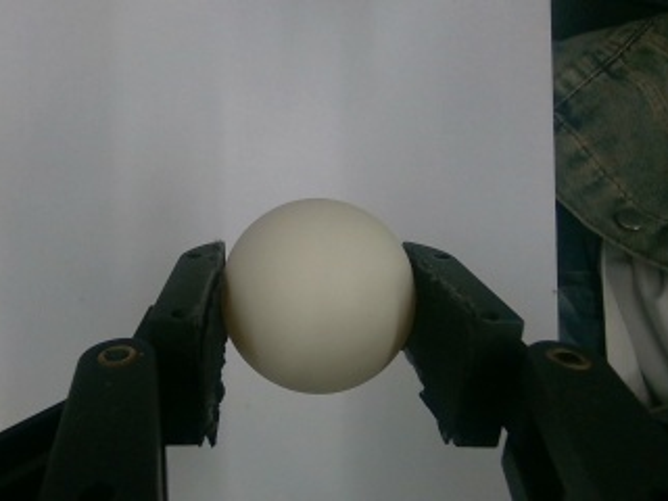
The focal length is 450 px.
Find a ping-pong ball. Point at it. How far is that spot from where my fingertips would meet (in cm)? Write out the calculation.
Where the fingertips would meet: at (312, 280), depth ≈ 11.4 cm
Ping-pong ball: at (318, 268), depth ≈ 7.6 cm
Forward = object depth - fingertip depth = 7.6 - 11.4 = -3.8 cm
Right of the fingertips ≈ -0.2 cm
Down from the fingertips ≈ -0.5 cm
Straight-line distance = √(forward² + right² + down²) = √((-3.8)² + (-0.2)² + (-0.5)²) = 3.8 cm
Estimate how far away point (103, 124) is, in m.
0.24
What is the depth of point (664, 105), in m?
0.32
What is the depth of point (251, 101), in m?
0.24
